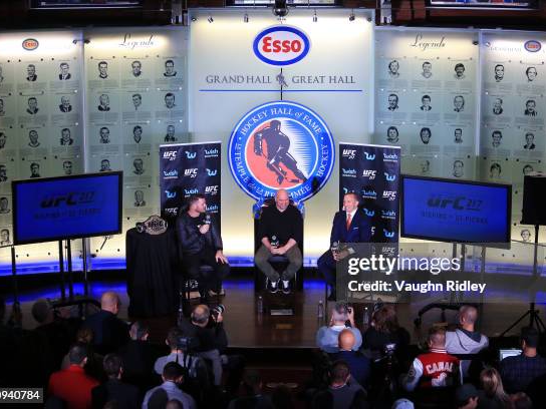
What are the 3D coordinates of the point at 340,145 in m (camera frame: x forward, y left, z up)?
(11.70, -0.85, 0.74)

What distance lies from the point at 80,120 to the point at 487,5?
219 inches

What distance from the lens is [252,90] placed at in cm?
1233

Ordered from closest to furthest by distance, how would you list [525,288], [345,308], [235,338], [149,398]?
[149,398] → [345,308] → [235,338] → [525,288]

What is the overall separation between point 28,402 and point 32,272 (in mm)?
5287

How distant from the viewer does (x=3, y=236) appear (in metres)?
12.4

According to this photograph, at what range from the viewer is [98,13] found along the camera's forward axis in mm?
12309

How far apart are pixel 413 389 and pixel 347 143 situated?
4834mm

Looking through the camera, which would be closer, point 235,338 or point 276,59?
point 235,338

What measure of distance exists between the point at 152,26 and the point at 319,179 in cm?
298

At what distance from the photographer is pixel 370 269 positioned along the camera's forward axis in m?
10.9

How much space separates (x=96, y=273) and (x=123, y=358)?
5.01m

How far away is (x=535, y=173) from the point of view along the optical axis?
36.4 ft

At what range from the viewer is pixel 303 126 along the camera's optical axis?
12.4 m

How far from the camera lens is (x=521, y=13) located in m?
12.3

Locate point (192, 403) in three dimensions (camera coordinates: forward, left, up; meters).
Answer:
(6.92, 0.60, -1.48)

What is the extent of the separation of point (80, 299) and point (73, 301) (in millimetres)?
93

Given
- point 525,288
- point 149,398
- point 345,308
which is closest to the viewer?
point 149,398

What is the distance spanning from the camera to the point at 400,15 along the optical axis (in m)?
12.4

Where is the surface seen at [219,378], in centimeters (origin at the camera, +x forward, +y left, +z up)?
(814, 47, -152)

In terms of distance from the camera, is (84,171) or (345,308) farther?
(84,171)

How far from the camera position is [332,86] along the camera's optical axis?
12.3m

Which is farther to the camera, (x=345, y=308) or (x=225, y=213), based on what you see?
(x=225, y=213)
